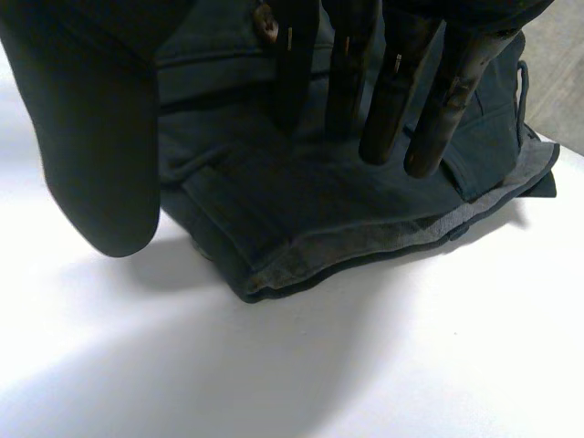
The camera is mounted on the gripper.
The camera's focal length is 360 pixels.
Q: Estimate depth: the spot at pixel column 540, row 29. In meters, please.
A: 0.593
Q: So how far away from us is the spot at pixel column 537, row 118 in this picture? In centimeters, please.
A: 62.1
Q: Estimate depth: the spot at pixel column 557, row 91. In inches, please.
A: 23.4
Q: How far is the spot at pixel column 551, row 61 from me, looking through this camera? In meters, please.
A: 0.592
